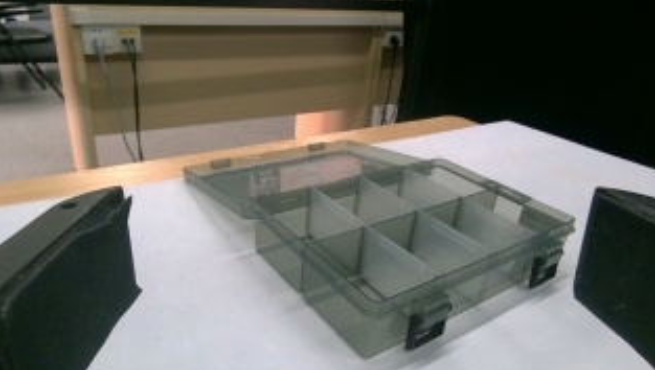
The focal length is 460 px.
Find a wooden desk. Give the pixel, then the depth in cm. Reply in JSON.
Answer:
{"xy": [229, 61], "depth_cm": 156.8}

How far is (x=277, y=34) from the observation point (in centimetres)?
162.6

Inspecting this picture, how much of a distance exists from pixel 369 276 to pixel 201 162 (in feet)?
0.89

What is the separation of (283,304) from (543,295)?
0.18 metres

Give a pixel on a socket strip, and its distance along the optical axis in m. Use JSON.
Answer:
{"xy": [111, 40], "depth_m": 1.358}

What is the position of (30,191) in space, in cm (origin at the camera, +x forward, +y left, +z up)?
(40.7, 27.7, -0.6)

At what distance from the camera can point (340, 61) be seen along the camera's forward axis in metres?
1.83

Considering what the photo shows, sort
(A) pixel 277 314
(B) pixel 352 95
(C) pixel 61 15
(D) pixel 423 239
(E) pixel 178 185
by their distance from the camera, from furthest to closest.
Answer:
(B) pixel 352 95 > (C) pixel 61 15 > (E) pixel 178 185 > (D) pixel 423 239 > (A) pixel 277 314

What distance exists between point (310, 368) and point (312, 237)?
0.387ft

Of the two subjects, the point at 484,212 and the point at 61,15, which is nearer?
the point at 484,212

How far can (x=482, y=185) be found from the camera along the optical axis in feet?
1.27

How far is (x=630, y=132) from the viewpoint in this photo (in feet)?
3.08

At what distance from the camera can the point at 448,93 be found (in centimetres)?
150.4

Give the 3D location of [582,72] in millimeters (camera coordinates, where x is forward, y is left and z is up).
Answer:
(1024, -558, 247)

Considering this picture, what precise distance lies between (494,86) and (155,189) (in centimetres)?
111.3

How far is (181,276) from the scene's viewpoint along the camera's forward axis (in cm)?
29.8

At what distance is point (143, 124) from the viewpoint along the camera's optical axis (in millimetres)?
1507

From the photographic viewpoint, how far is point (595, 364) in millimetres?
261

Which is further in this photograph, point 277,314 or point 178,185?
point 178,185
